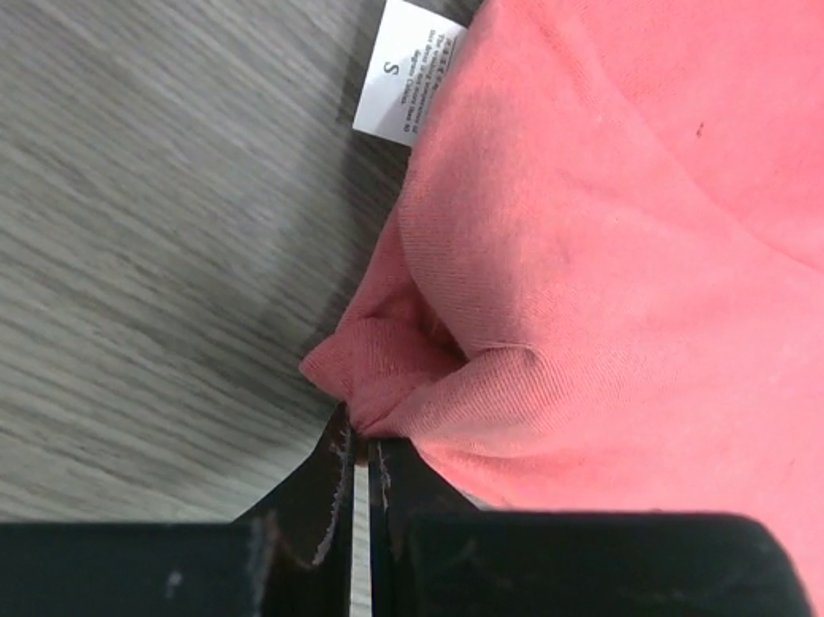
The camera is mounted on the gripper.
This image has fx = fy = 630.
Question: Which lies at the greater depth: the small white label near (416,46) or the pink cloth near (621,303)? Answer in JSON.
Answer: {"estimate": "pink cloth"}

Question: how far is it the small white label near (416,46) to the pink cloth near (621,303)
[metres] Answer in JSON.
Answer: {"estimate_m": 0.078}

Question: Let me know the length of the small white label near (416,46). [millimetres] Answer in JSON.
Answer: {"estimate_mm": 27}

